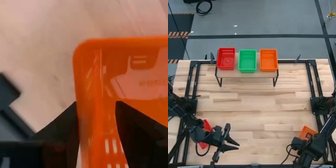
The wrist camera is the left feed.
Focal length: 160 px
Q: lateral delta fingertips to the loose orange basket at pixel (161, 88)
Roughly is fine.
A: Maybe 2in right.
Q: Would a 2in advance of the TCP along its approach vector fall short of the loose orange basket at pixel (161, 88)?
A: no
